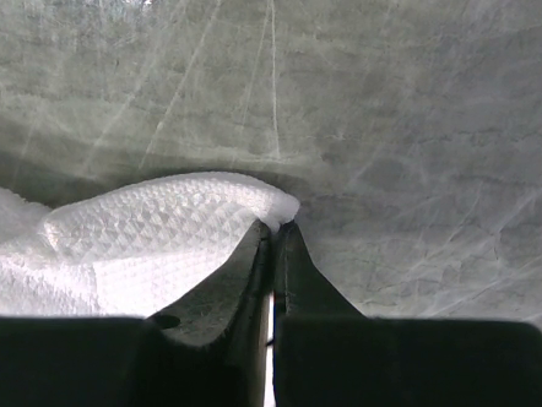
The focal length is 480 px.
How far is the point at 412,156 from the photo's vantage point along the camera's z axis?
0.421 ft

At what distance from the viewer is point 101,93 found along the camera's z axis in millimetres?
125

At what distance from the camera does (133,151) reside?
0.137m

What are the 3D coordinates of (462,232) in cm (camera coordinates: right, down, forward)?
(5.9, 0.9, 14.6)

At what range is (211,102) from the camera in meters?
0.123

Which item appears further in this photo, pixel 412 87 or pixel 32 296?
pixel 32 296

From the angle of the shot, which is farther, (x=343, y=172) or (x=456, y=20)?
(x=343, y=172)

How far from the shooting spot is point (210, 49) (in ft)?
0.370

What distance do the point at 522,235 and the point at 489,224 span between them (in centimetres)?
1.2

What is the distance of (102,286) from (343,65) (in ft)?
0.384

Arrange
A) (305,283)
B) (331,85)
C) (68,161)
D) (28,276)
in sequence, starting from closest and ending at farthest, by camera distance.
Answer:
(305,283) → (331,85) → (68,161) → (28,276)

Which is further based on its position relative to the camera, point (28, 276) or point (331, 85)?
point (28, 276)

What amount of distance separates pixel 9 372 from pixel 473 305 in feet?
0.546

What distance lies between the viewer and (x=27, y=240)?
0.156m

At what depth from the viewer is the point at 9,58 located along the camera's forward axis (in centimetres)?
12.0

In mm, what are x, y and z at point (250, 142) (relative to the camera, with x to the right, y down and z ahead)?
(-5, -17, 131)

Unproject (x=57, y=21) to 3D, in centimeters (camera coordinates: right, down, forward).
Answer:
(-5.0, -4.3, 11.2)

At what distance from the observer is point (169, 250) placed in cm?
15.8

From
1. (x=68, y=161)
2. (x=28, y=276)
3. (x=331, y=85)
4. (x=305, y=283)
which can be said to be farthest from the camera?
(x=28, y=276)

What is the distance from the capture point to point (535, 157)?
124 millimetres

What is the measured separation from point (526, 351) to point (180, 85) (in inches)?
4.12

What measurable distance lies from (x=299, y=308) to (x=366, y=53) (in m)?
0.061

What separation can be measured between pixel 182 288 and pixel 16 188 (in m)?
0.062
